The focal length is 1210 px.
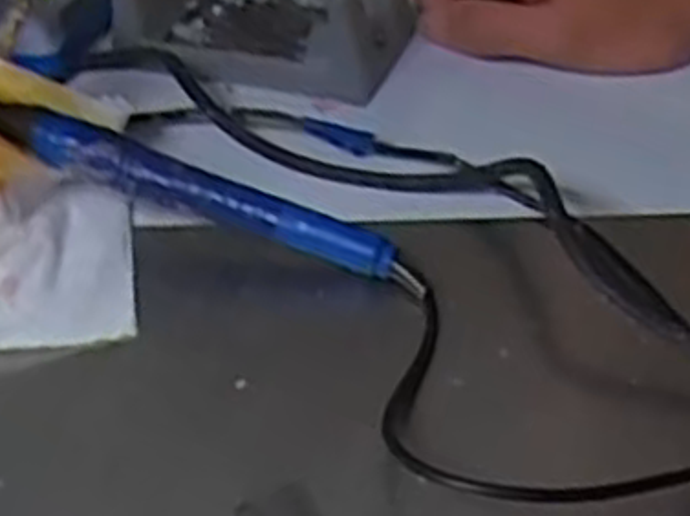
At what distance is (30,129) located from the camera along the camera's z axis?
0.398 m

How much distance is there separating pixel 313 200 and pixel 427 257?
0.054 metres

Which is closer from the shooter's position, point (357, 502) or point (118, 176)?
point (357, 502)

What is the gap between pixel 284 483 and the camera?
319mm

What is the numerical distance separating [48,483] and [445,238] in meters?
0.152

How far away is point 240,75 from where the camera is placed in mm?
479

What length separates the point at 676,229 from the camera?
39.8 cm

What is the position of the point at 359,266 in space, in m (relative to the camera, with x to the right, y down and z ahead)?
(0.005, 0.003, 0.380)

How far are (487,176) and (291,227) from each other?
71 millimetres

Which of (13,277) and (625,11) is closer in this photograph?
(13,277)

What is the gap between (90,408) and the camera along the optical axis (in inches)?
13.95

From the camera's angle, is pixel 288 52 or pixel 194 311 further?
pixel 288 52

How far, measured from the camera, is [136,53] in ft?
1.619

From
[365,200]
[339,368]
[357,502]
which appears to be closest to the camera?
[357,502]

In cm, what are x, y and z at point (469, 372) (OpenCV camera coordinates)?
(3.6, 3.3, 34.9)

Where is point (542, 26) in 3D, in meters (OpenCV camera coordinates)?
(0.077, -0.090, 0.465)

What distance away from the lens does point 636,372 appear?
359 mm

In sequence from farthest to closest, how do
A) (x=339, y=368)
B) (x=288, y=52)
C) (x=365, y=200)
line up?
(x=288, y=52)
(x=365, y=200)
(x=339, y=368)

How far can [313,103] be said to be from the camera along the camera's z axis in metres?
0.466

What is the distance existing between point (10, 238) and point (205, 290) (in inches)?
2.55

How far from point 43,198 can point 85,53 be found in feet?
0.339

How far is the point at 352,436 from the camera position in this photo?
33.4cm

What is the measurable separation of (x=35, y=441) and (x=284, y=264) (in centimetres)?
9.5
